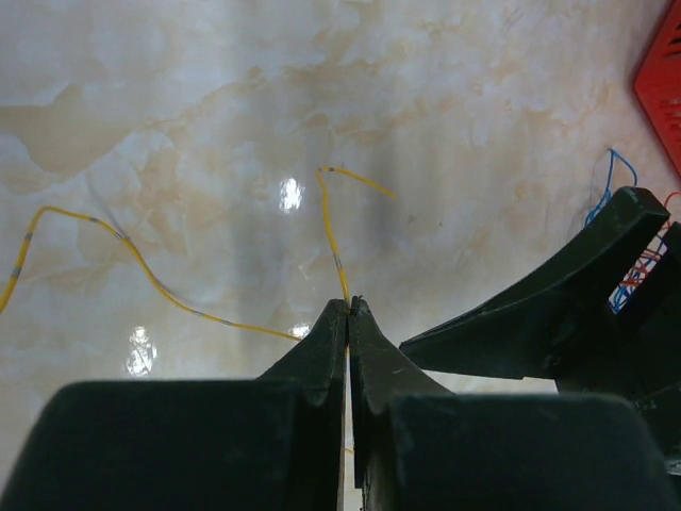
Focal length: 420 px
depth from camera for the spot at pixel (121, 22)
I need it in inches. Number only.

6.1

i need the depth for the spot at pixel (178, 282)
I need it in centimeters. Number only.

18.2

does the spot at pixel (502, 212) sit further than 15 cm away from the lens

Yep.

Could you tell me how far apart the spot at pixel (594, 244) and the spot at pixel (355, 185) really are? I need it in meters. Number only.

0.113

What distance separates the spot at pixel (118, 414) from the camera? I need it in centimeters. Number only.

3.3

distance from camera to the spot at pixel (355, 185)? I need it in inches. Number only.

8.6

